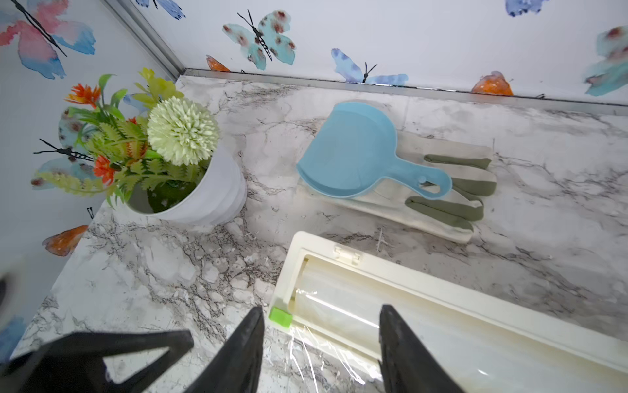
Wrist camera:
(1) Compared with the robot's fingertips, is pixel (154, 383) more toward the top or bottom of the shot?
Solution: bottom
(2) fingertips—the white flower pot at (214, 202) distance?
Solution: 8.9 inches
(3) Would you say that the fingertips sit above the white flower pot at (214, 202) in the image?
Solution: no
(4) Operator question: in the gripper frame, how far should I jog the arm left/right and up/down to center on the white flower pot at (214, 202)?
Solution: left 5.0 inches; down 1.7 inches
